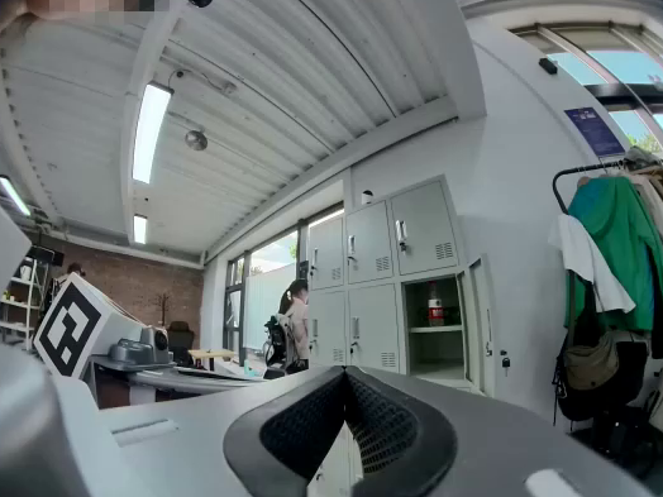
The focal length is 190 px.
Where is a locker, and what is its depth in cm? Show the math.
Pixel: (425, 239)
Endpoints: (395, 232), (449, 223)
Size in pixels = √((449 - 395)² + (232 - 223)²) = 55 px
True size ≈ 24.6 cm
Distance from the camera = focal length · true size / size in pixels = 190 · 24.6 / 55 = 85.0 cm
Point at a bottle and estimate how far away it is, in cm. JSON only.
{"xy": [434, 305], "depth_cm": 81.3}
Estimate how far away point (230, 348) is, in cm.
298.1
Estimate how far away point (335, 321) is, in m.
1.000
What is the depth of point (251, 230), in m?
2.695
